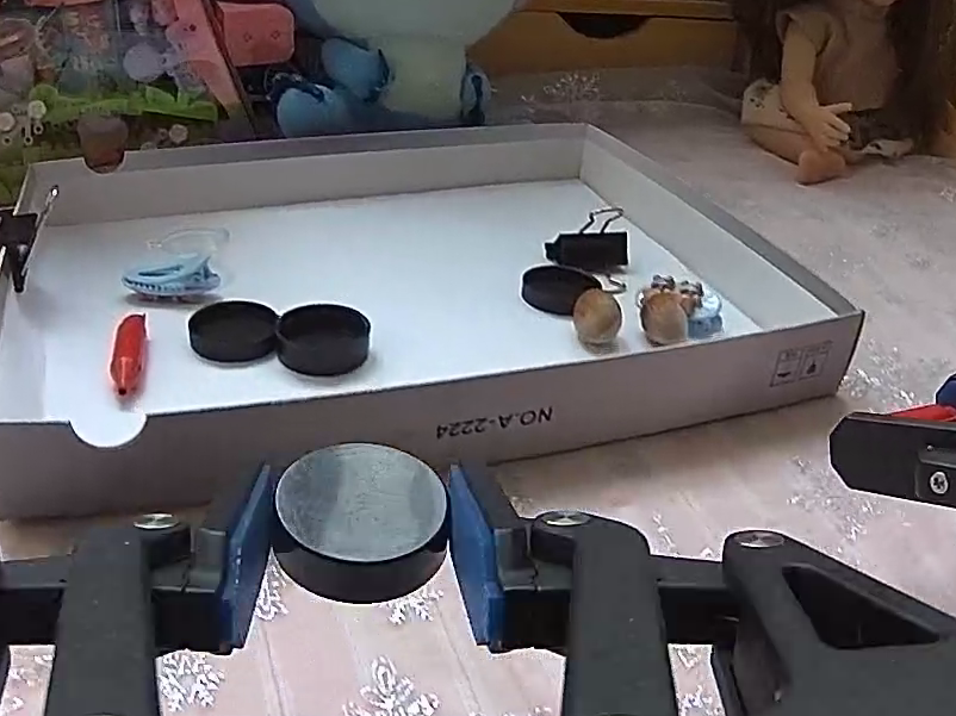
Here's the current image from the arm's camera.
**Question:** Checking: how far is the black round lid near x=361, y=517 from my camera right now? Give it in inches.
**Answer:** Its depth is about 5.1 inches.

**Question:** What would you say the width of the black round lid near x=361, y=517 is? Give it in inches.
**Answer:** 1.0 inches, roughly.

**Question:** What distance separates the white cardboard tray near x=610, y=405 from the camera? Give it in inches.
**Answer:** 10.5 inches, roughly.

